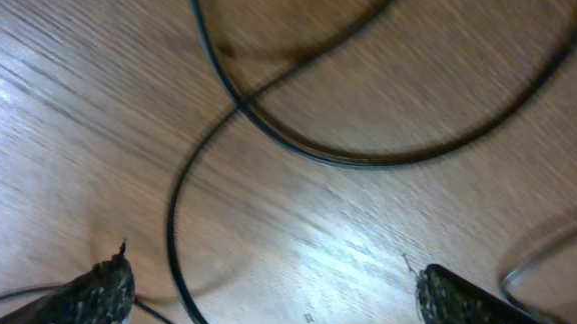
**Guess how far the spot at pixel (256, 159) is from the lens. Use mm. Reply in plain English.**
In this image, the depth of the spot at pixel (256, 159) is roughly 145 millimetres.

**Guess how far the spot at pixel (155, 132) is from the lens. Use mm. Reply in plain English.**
In this image, the depth of the spot at pixel (155, 132) is roughly 139 millimetres.

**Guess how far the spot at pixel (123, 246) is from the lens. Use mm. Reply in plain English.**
In this image, the depth of the spot at pixel (123, 246) is roughly 173 millimetres.

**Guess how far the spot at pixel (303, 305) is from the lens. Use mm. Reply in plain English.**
In this image, the depth of the spot at pixel (303, 305) is roughly 193 millimetres.

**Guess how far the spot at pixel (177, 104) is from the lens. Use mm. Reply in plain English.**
In this image, the depth of the spot at pixel (177, 104) is roughly 133 millimetres.

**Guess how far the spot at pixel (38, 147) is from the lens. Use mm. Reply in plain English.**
In this image, the depth of the spot at pixel (38, 147) is roughly 144 millimetres.

